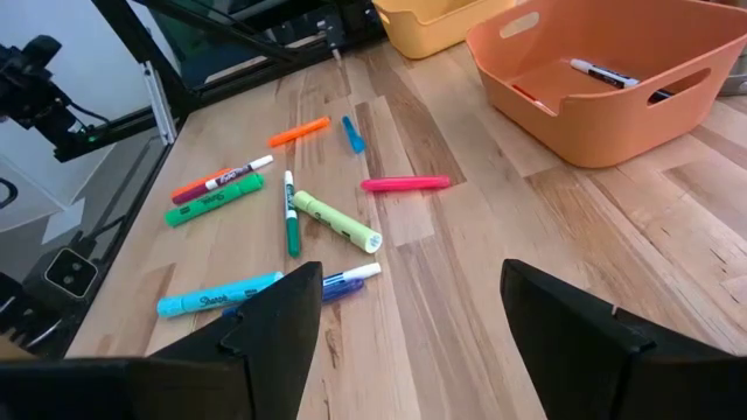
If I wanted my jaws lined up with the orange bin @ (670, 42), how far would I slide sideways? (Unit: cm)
right by 24 centimeters
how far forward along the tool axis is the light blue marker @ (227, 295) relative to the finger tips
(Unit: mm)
approx. 179 millimeters
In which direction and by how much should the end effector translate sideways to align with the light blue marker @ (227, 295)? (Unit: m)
left by 0.14 meters
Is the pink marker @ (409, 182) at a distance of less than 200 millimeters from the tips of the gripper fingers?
no
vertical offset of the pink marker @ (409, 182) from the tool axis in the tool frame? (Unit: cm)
down by 5 centimeters
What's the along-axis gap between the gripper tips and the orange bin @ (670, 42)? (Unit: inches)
approx. 10 inches
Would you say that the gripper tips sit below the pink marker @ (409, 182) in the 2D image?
yes
